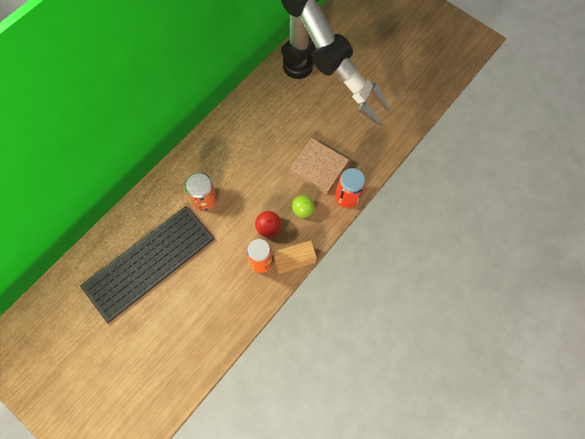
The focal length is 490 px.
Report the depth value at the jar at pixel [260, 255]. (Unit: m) 1.23 m
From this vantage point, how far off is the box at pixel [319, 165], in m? 1.44 m
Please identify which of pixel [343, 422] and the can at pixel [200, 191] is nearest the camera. The can at pixel [200, 191]
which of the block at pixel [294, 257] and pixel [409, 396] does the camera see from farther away Pixel [409, 396]
